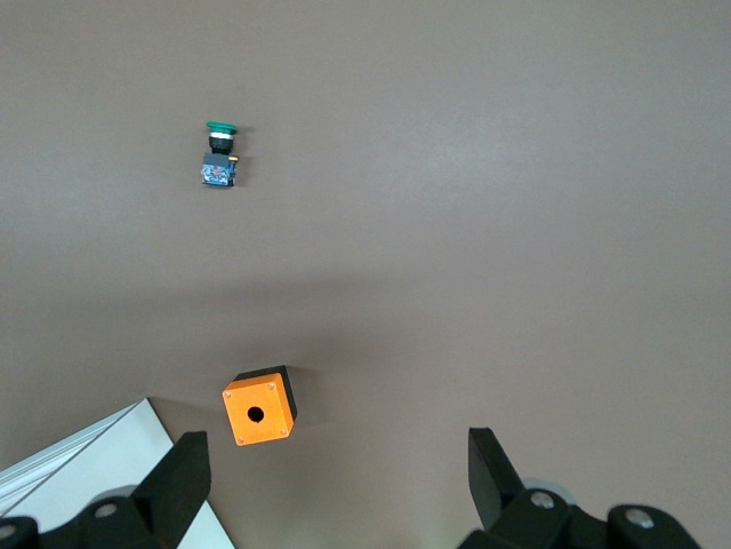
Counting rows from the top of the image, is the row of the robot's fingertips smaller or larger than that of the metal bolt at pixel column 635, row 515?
smaller

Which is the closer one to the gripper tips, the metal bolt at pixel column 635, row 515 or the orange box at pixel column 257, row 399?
metal bolt

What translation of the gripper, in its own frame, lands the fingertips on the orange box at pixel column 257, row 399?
0.128 m to the left, 0.146 m down, 0.393 m forward

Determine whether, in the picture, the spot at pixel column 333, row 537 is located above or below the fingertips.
below

